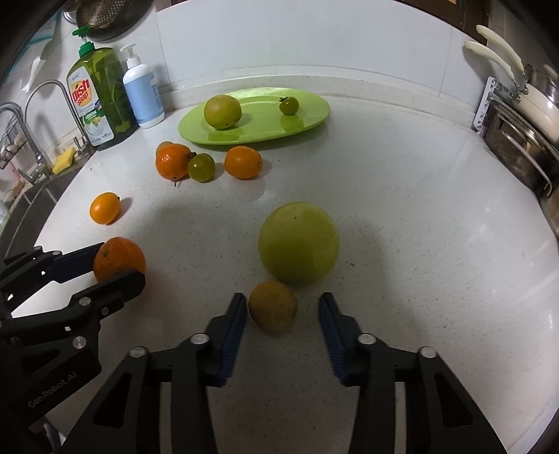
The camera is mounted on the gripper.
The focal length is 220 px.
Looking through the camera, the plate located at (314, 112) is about 26.3 cm away.
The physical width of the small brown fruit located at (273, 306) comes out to 2.9 cm.
